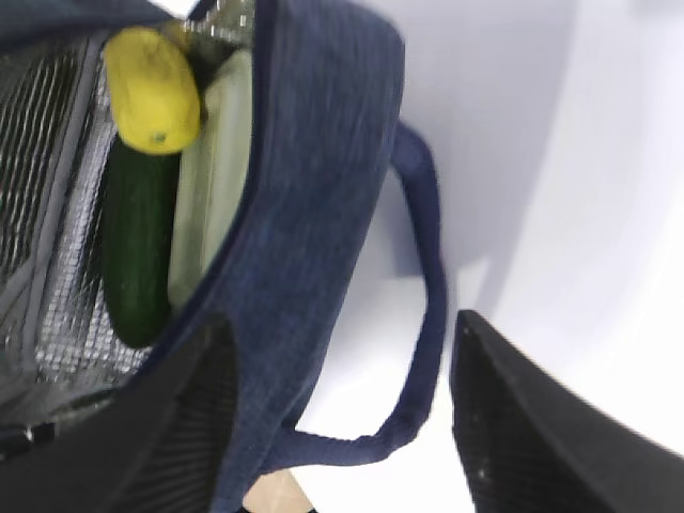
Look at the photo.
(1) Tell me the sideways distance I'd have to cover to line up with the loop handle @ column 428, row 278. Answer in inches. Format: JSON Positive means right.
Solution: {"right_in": 1.7}
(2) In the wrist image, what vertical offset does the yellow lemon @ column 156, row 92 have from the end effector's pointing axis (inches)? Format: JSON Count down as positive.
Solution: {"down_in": -1.2}
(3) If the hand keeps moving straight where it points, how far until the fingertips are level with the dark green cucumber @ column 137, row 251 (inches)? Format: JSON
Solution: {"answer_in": 7.0}
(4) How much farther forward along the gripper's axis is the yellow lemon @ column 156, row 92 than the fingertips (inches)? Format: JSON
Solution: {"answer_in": 6.5}
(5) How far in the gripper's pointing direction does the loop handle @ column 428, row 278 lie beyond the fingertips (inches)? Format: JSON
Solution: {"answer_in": 4.6}
